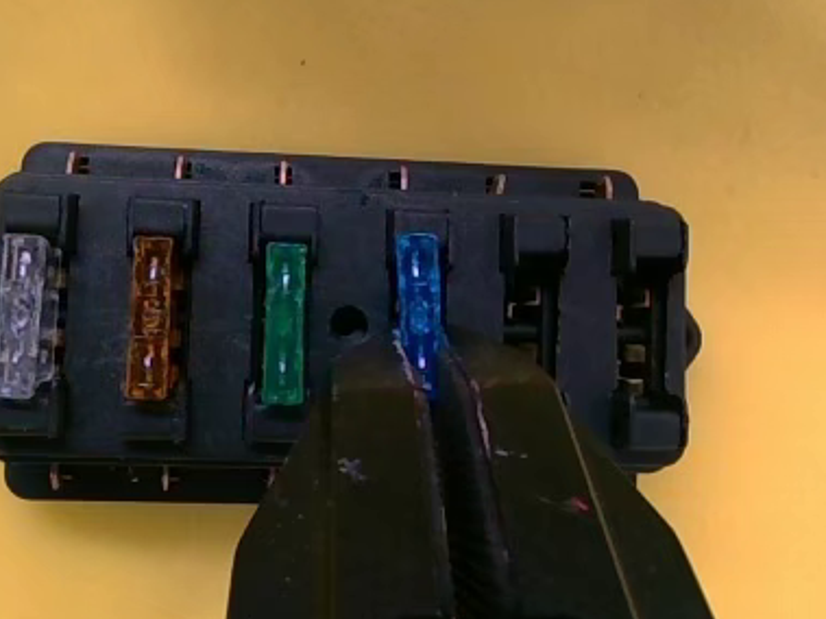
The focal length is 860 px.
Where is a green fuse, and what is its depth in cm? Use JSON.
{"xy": [284, 323], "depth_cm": 10.8}
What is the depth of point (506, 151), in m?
0.140
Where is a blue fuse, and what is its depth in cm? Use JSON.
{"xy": [415, 304], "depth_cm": 10.7}
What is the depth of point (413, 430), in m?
0.072
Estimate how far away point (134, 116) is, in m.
0.134
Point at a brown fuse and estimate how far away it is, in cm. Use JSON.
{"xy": [153, 319], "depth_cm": 10.8}
